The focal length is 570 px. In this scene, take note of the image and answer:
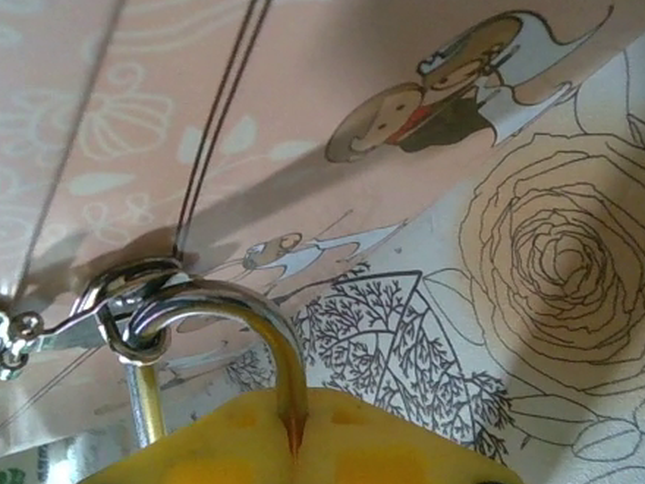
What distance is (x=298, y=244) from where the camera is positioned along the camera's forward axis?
0.10 m

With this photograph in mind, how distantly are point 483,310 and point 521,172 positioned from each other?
0.02 metres

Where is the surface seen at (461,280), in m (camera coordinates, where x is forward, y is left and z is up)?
(0.102, -0.024, -0.007)

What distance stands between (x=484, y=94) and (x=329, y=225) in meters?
0.03

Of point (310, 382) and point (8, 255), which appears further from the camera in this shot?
point (310, 382)

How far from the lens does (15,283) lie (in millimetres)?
70

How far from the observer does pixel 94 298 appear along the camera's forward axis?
0.267 ft

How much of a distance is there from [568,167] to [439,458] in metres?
0.04

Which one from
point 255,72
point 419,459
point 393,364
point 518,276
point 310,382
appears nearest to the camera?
point 255,72

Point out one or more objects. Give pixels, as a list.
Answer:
- pink tin (254, 28)

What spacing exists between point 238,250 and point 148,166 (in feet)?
0.10

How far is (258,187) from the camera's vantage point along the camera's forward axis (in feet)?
0.24

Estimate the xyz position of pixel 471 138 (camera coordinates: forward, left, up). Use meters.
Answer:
(0.086, -0.022, 0.015)

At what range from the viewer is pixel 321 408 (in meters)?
0.09

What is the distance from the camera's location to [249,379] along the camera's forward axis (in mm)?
158

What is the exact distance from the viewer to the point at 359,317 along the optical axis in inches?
4.81

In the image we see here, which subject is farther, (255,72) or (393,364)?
(393,364)

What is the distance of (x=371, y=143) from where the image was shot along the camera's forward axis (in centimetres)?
7.5
